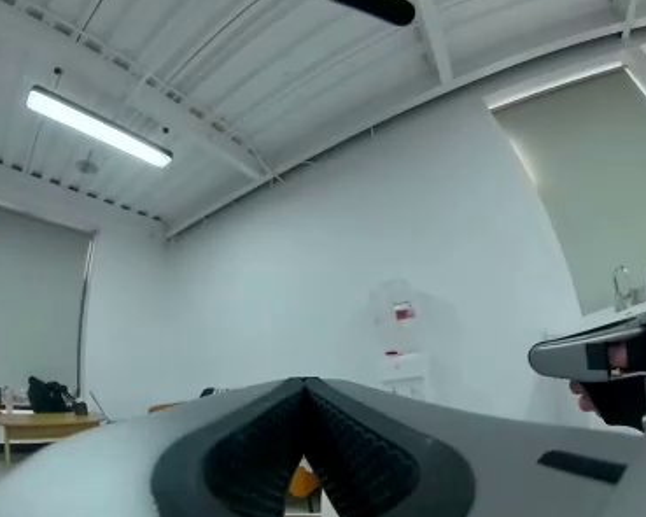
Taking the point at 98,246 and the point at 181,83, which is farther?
the point at 98,246

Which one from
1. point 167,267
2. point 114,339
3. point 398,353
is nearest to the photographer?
point 398,353

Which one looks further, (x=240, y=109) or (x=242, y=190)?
(x=242, y=190)

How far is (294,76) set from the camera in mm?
1745

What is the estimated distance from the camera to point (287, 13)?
1267 mm

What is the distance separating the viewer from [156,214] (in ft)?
10.31

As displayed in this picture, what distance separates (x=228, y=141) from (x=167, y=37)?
101.5cm

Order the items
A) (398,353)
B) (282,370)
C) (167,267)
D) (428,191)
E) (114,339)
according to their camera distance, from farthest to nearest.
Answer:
(167,267) → (114,339) → (282,370) → (428,191) → (398,353)

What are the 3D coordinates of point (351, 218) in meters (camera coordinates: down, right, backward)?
(-0.332, 0.234, -2.167)

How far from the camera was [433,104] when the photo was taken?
2007 millimetres

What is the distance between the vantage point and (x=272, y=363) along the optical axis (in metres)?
2.23

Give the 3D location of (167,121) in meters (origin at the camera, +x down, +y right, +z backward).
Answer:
(-1.034, -1.168, -1.655)

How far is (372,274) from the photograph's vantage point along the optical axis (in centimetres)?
198.9

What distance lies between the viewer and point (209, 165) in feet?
8.17

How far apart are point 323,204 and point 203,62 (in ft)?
4.88

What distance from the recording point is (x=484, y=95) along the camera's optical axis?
1797mm

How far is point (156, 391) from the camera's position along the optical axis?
2759 millimetres

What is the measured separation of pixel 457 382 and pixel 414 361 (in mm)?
428

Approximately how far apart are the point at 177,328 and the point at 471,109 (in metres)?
3.84

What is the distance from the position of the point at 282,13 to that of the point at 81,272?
3335mm

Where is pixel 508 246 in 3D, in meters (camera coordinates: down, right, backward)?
(-0.069, 1.223, -1.572)

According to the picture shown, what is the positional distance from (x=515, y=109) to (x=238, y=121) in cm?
237.5

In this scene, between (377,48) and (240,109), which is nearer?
(377,48)
